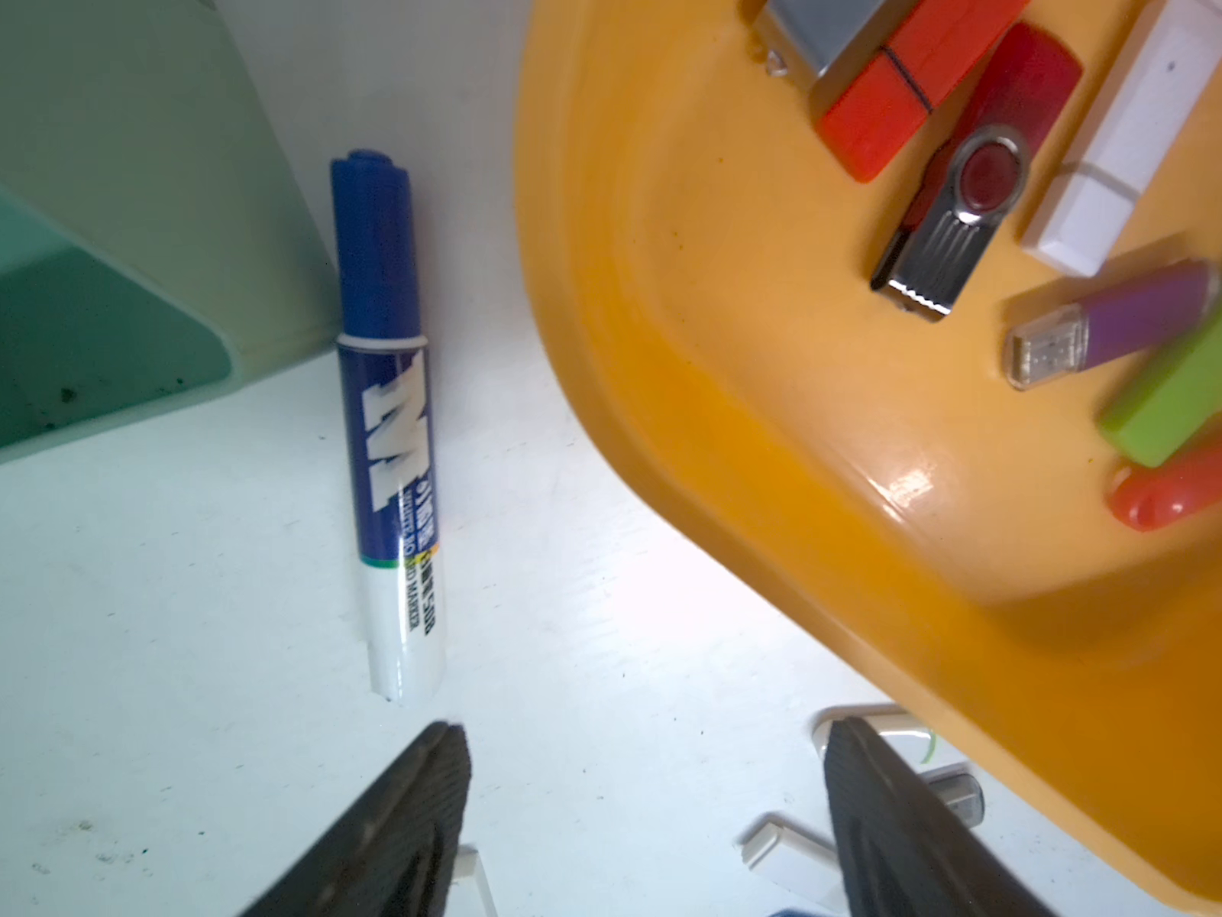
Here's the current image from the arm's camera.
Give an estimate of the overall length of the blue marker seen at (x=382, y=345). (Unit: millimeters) Looks like 125 mm.
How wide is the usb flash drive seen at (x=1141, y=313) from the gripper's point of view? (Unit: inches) It's about 0.6 in across.
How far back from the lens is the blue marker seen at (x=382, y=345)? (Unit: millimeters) Maybe 109 mm.
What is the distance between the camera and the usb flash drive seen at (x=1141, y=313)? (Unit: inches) It's roughly 4.8 in from the lens.
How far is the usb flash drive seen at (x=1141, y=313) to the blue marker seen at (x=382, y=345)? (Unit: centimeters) Approximately 17.6 cm.
